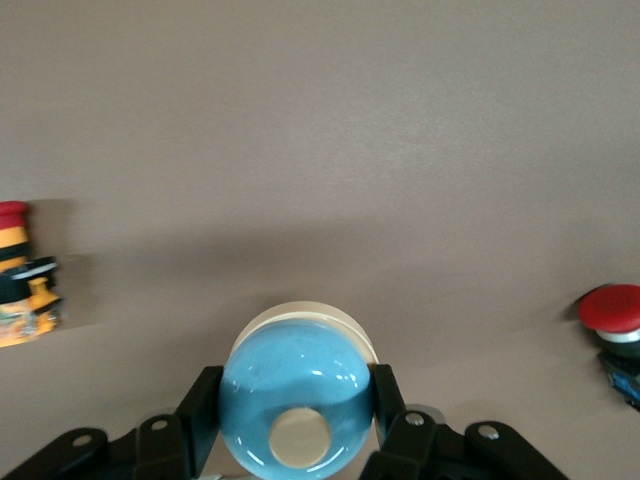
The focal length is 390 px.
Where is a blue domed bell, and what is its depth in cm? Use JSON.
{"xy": [298, 395], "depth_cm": 12.9}
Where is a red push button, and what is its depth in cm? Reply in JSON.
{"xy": [612, 311], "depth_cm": 21.4}
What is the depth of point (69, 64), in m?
0.216
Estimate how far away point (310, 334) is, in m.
0.140
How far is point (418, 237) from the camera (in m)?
0.231
